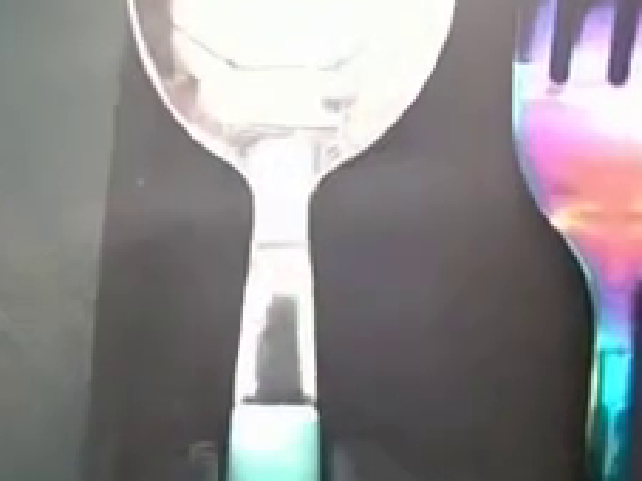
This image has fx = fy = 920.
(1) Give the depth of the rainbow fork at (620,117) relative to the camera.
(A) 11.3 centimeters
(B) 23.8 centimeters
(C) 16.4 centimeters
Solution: (A)
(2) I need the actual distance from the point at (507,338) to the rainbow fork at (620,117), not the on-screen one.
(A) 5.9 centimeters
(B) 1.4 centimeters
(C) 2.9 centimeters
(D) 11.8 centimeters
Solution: (C)
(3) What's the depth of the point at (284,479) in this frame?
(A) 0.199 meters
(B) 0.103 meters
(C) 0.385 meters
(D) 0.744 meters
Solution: (B)
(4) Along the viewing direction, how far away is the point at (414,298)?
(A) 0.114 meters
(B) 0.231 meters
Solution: (A)
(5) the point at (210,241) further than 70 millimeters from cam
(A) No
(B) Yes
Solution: (B)
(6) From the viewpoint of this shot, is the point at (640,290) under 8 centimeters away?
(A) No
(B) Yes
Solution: (A)
